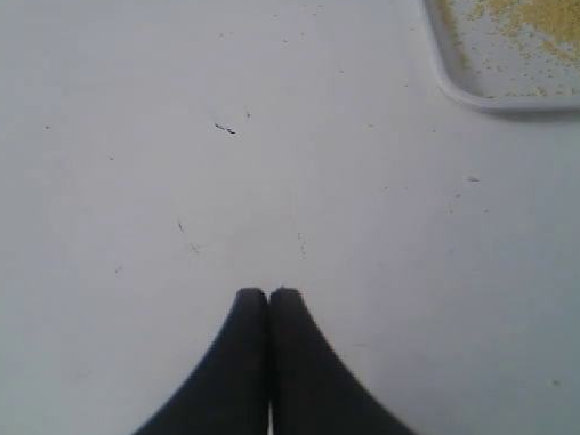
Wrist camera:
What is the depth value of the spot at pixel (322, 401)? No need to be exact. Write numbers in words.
eight centimetres

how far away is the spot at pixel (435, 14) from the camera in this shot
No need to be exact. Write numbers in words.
thirty-six centimetres

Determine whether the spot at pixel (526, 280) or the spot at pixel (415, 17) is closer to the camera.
the spot at pixel (526, 280)

